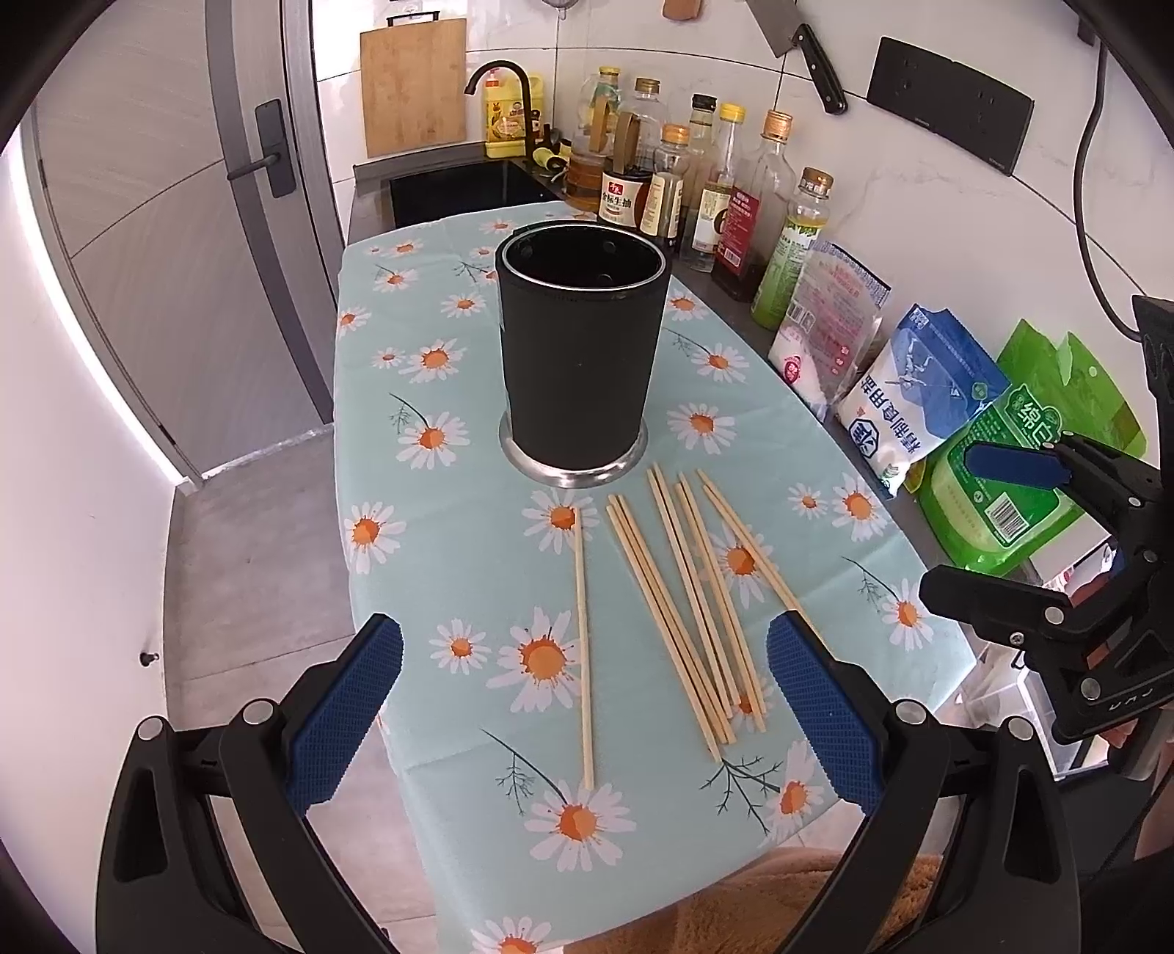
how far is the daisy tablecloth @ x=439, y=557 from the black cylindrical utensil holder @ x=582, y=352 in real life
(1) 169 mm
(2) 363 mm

1

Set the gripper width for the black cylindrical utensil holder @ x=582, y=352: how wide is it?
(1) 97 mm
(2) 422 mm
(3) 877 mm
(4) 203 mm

1

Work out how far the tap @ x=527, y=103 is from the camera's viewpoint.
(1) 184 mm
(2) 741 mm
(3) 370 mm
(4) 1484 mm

2

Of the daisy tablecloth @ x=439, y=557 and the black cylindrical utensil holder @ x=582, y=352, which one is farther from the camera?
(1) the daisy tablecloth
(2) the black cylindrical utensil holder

1

